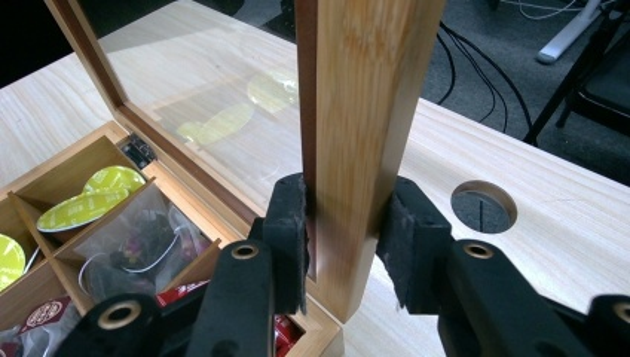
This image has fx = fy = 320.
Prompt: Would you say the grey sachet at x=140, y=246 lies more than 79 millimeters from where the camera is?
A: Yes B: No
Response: A

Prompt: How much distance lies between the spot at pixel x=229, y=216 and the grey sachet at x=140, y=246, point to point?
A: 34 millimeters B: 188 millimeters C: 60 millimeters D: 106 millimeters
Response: C

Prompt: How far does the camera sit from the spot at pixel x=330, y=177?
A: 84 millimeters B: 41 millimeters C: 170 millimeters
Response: A

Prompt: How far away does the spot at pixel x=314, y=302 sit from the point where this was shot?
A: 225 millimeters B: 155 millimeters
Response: B

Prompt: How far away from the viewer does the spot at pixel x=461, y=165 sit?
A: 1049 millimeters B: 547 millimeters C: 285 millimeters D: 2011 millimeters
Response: C

